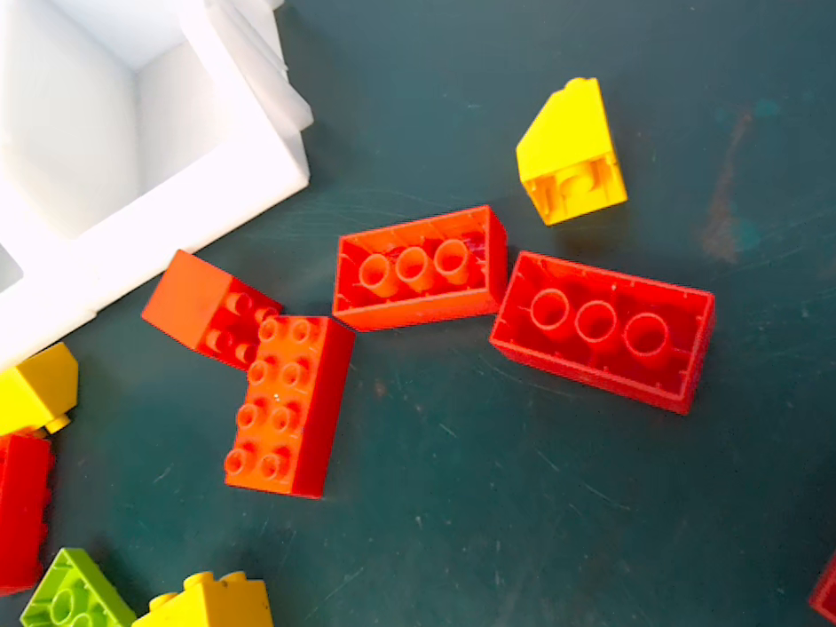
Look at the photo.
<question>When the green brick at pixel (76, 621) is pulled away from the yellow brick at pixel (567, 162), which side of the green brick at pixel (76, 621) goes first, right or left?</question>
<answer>left</answer>
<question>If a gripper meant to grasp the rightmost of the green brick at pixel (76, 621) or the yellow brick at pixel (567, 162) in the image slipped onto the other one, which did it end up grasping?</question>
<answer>the green brick</answer>
